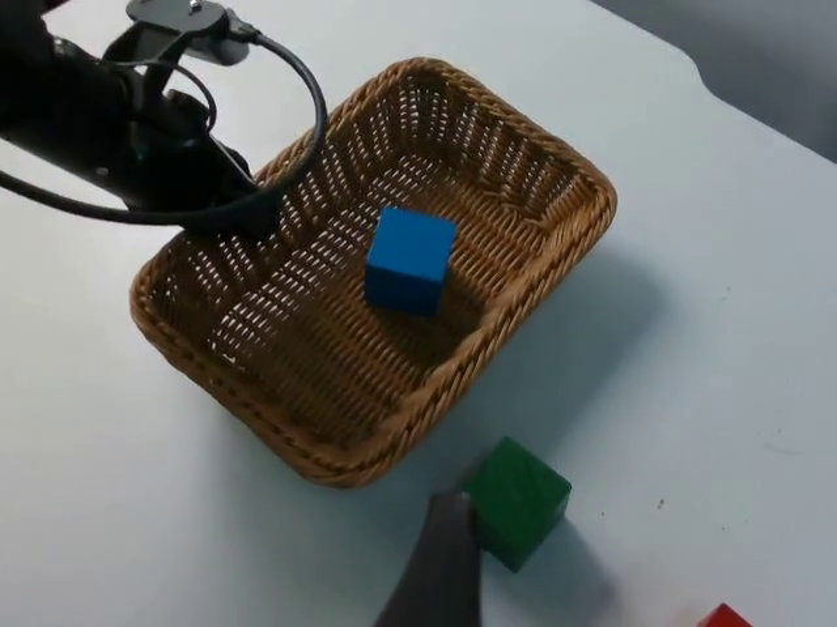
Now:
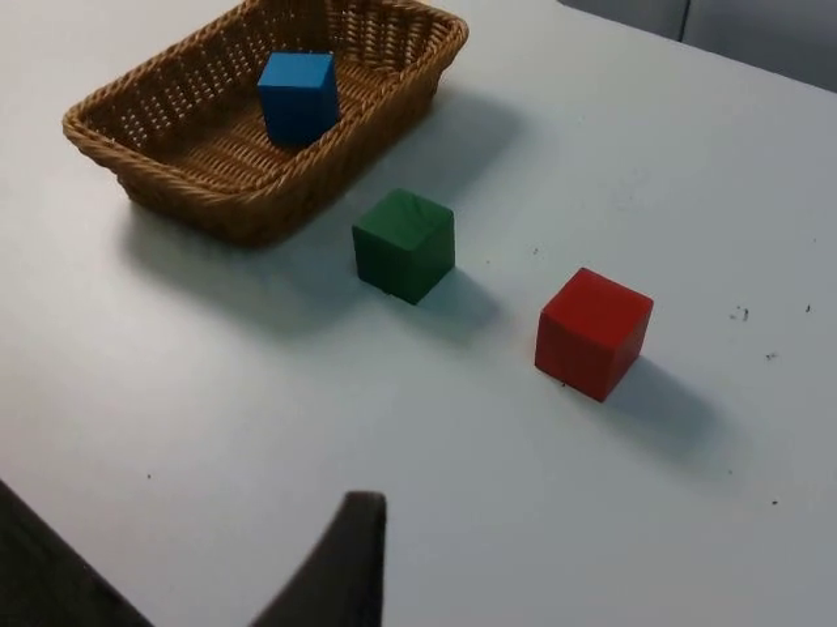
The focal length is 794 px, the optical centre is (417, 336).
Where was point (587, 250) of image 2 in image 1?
[723, 511]
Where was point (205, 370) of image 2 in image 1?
out of view
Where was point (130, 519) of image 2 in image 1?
out of view
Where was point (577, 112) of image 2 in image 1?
[726, 284]
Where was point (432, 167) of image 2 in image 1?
[547, 353]
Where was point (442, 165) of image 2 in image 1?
[560, 351]
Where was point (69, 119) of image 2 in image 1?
[138, 296]
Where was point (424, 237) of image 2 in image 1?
[537, 526]
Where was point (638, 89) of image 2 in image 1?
[804, 254]
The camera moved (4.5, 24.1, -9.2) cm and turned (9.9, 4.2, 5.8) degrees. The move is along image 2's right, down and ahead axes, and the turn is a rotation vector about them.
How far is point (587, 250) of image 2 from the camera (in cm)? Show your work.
Match in image 1: (723, 511)
Lens distortion: small
With the camera's turn undone = (723, 511) rotated by (-9.9, -4.2, -5.8) degrees = (695, 624)
Disparity in y = 624 − 250 = 374 px
Pixels from centre = 624 − 336 = 288 px
Depth = (focal length × move down − pixels from centre × move ahead) / disparity = (794 × 24.1 − 288 × (-9.2)) / 374 = (19135.4 − (-2649.6)) / 374 = 21785 / 374 = 58.2 cm
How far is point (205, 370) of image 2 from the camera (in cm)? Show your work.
Match in image 1: out of view, so can't triangulate
Depth ≈ 51.5 cm
